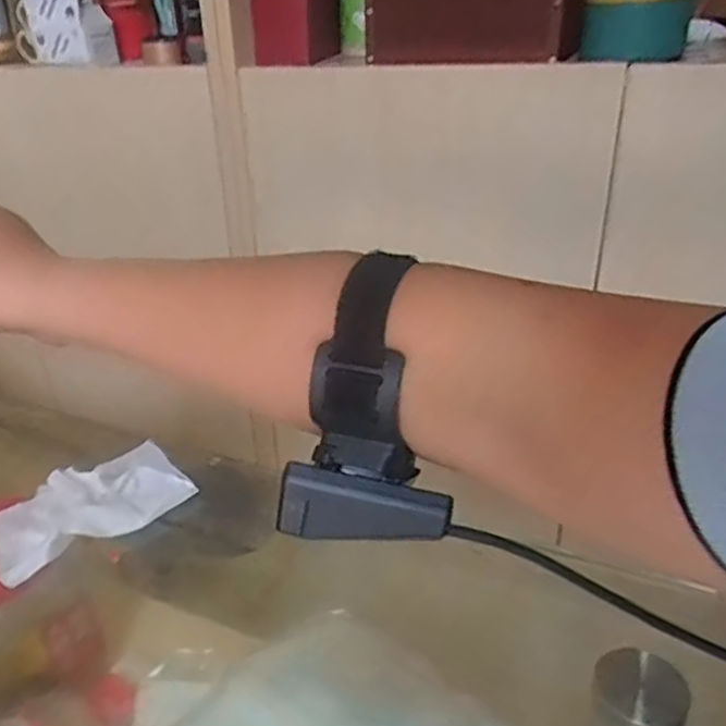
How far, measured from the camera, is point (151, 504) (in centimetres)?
42.5

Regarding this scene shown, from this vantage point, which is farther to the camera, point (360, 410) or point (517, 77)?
point (517, 77)

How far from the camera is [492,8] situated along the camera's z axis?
751mm

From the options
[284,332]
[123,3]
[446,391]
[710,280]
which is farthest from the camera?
[123,3]

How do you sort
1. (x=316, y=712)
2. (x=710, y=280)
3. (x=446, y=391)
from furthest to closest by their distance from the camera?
1. (x=710, y=280)
2. (x=316, y=712)
3. (x=446, y=391)

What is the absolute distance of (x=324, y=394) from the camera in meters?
0.284

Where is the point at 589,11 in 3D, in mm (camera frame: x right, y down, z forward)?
(216, -341, 738)

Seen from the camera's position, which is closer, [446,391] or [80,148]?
[446,391]

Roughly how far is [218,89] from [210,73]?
20mm

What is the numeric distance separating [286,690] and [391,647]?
0.098m

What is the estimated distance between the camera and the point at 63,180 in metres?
1.019

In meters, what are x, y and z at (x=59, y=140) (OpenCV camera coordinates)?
(-0.426, -0.311, 0.982)

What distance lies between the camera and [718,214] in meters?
0.793

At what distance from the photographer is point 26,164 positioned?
102.4 centimetres

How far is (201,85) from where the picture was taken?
840mm

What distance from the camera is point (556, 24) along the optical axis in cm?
73.8

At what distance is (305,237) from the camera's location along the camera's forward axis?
905mm

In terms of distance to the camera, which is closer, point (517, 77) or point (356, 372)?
point (356, 372)

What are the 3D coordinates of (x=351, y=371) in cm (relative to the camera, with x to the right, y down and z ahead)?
(-0.5, 0.3, 27.9)

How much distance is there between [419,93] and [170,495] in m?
0.511

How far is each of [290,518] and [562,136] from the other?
59.5 centimetres

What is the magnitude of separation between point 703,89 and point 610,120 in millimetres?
79

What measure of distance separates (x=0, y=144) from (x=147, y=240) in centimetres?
26.0
